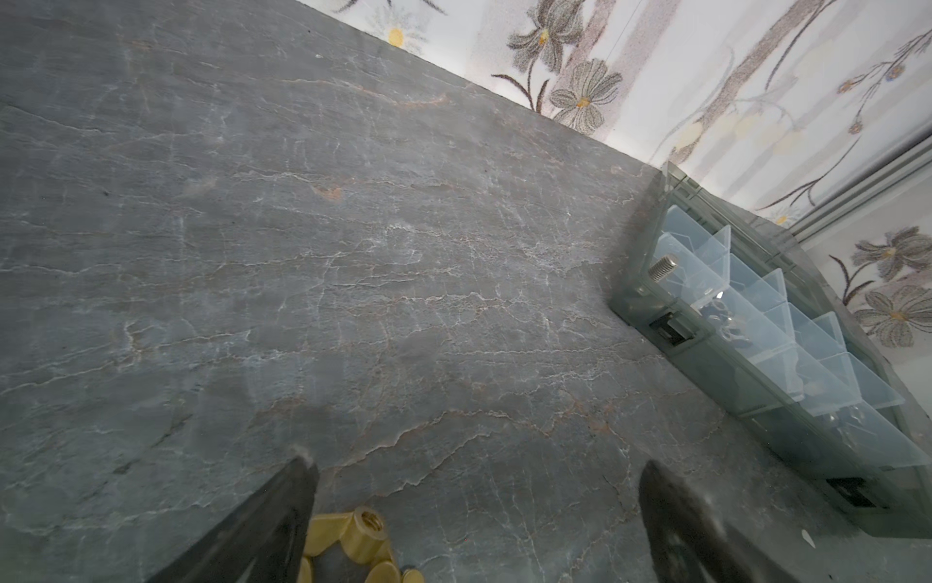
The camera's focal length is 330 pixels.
What horizontal direction in the frame should the dark grey organizer box seen at <778, 416> be shifted so that it lines up with the gripper?

Left.

Would moving the gripper ahead by 0.2 m leave its fingertips short of the dark grey organizer box seen at <778, 416>? Reply YES or NO.

NO.

When the silver screw seen at <668, 262> is moved to the dark grey organizer box seen at <778, 416>, is the motion up or down in the image?

Down.

In this wrist photo, which way must the silver screw seen at <668, 262> be shifted sideways to sit at the horizontal centre?

Left.

